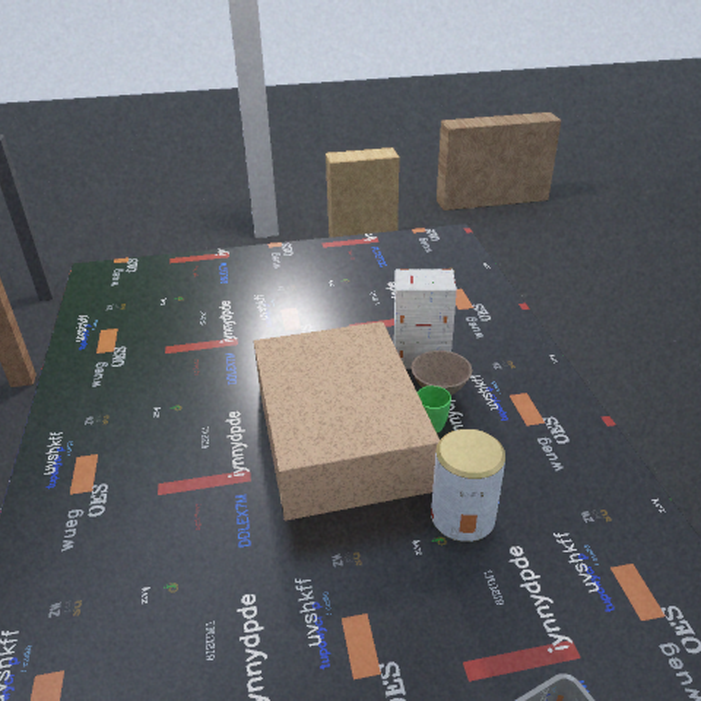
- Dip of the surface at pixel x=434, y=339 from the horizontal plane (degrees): 90
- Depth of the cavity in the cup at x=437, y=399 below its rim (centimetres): 4.6
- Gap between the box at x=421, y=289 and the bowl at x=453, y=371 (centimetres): 1.2
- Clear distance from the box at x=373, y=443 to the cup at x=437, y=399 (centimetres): 0.8
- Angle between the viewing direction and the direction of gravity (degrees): 54
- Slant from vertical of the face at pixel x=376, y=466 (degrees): 0
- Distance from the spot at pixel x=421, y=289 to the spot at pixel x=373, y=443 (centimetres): 25.9
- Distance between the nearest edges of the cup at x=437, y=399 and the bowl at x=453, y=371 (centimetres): 0.6
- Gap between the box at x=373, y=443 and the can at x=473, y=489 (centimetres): 1.1
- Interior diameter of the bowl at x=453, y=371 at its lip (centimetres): 7.8
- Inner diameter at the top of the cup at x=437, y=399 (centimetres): 4.3
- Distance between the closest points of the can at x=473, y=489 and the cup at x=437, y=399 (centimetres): 10.0
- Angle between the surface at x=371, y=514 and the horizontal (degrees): 0
